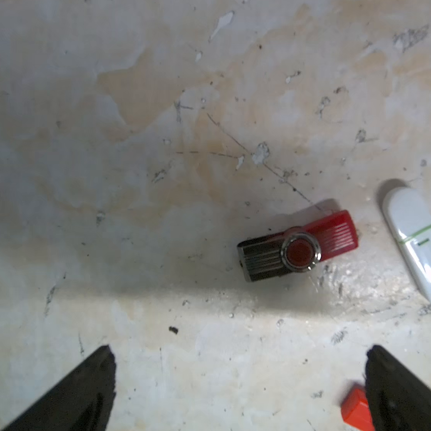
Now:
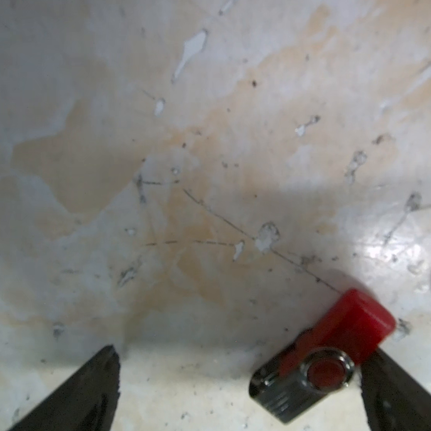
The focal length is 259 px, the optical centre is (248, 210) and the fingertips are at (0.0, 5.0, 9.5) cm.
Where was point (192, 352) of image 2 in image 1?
[198, 244]
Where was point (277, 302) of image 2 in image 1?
[264, 206]
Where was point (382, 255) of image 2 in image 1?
[339, 173]
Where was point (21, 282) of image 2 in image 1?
[81, 175]
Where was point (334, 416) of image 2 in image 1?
[302, 310]
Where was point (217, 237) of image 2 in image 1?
[226, 150]
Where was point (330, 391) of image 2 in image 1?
[298, 268]
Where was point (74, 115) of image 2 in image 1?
[143, 57]
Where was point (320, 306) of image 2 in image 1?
[295, 211]
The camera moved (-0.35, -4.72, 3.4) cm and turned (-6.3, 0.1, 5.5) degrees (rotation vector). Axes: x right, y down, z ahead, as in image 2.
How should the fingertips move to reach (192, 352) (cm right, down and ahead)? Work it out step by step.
Match in image 1: (198, 244)
Lens distortion: small
Without the rotation = (198, 244) rotated by (6.3, -0.1, -5.5) degrees = (200, 220)
Disparity in y = 220 − 352 = -132 px
Pixels from centre = 220 − 210 = 10 px
Depth = (focal length × move down − pixels from centre × move ahead) / disparity = (259 × (-4.72) − 10 × 3.4) / (-132) = (-1222.48 − 34) / (-132) = -1256.48 / (-132) = 9.5 cm
Right of the camera ≈ -2.1 cm
Down from the camera ≈ 4.8 cm
Offset = (right, down, depth) − fingertips = (-2.1, 4.8, 9.5) − (0.0, 5.0, 9.5) = (-2.1, -0.2, 0.0) cm
Would closing now pinch that exact spot? maybe
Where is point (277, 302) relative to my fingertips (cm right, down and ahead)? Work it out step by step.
Match in image 1: (264, 206)
Lens distortion: small
Without the rotation = (264, 206) rotated by (6.3, -0.1, -5.5) degrees = (262, 176)
Disparity in y = 176 − 302 = -126 px
Pixels from centre = 176 − 210 = -34 px
Depth = (focal length × move down − pixels from centre × move ahead) / disparity = (259 × (-4.72) − (-34) × 3.4) / (-126) = (-1222.48 − (-115.6)) / (-126) = -1106.88 / (-126) = 8.8 cm
Right of the camera ≈ 1.0 cm
Down from the camera ≈ 2.9 cm
Offset = (right, down, depth) − fingertips = (1.0, 2.9, 8.8) − (0.0, 5.0, 9.5) = (1.0, -2.1, -0.7) cm
Would closing now pinch that exact spot? no
